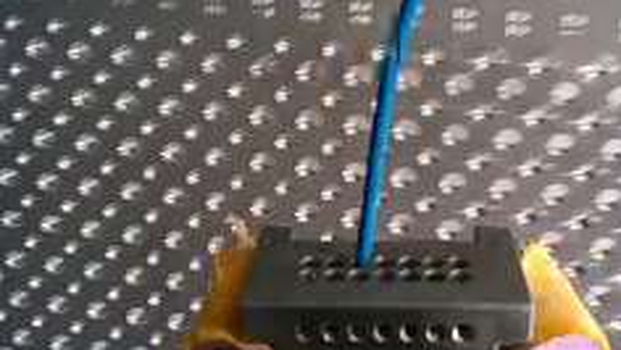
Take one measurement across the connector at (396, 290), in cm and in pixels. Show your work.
True size ~ 4.1 cm
Endpoints: (243, 290), (527, 290)
Apparent size = 527 - 243 = 284 px
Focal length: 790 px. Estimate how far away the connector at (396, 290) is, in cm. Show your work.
Depth = focal length * true size / apparent size = 790 * 4.1 / 284 = 11.4 cm
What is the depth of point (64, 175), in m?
0.352
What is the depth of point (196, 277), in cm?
35.2
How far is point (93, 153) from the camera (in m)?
0.346
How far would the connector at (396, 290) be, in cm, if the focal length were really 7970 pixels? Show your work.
Depth = focal length * true size / apparent size = 7970 * 4.1 / 284 = 115.1 cm
